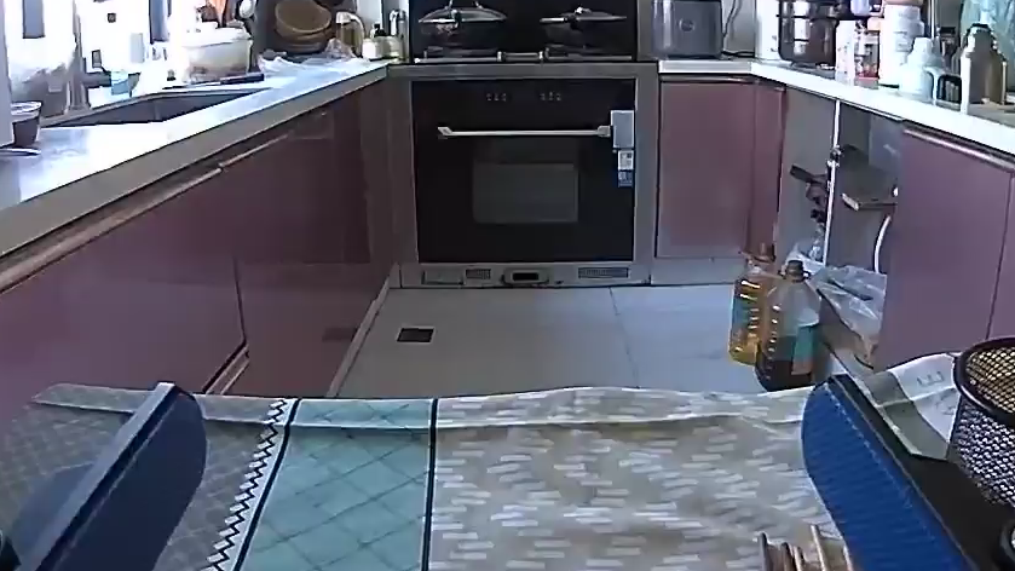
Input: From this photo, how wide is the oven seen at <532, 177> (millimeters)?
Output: About 827 mm, judging by the image.
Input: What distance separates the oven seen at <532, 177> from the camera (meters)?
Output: It's about 2.560 m away.
